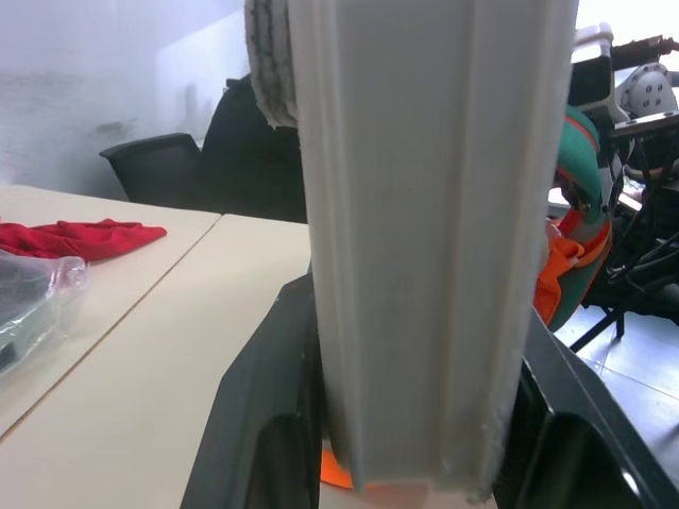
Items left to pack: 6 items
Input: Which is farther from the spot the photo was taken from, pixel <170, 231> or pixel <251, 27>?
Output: pixel <170, 231>
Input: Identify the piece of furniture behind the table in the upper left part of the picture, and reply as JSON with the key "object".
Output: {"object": "chair"}
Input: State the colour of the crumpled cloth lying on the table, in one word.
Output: Red
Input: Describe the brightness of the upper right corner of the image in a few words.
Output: Very bright and overexposed
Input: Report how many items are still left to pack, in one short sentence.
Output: There are 6 items left to pack.
